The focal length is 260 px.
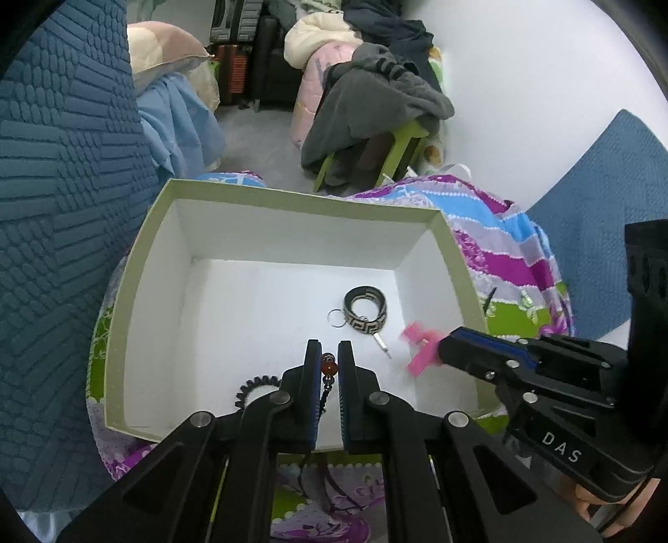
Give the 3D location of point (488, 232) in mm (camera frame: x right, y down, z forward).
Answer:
(313, -93, 428)

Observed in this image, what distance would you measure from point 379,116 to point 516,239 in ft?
1.583

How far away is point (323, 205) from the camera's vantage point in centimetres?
19.5

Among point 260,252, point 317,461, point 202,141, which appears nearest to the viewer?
point 317,461

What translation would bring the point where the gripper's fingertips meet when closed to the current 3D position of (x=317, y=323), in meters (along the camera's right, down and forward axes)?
(-0.010, 0.008, 0.123)

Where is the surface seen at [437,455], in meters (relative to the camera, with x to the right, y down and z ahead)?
(0.035, 0.055, 0.062)

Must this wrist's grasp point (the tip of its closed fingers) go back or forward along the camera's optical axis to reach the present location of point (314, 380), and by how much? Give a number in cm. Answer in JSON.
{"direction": "back", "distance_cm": 4.0}

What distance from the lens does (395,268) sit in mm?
302

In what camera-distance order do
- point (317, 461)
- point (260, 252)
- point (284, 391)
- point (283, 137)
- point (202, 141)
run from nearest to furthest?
point (284, 391) < point (317, 461) < point (260, 252) < point (202, 141) < point (283, 137)

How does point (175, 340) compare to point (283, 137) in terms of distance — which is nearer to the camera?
point (175, 340)

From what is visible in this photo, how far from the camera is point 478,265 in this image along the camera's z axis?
37.5 cm

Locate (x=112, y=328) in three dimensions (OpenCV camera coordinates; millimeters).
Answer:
(-118, 26, 102)

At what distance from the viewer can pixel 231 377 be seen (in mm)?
205

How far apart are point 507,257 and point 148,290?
546 millimetres

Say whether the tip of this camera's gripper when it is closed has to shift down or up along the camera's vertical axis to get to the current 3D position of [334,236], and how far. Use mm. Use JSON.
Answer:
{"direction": "up", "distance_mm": 75}

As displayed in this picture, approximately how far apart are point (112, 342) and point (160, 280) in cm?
7.9

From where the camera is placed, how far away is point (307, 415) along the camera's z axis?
0.074m

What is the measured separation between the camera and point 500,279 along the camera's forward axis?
0.375 meters

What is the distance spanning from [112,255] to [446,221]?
30.5 cm

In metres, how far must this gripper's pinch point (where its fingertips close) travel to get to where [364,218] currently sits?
0.123

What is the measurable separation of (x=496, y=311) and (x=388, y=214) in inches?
10.40

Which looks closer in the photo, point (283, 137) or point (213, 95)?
point (213, 95)

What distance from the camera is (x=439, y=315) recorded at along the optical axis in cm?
22.1

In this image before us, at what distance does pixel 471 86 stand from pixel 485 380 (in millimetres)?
996

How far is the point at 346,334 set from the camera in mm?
254

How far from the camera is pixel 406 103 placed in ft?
1.795

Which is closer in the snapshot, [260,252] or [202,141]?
[260,252]
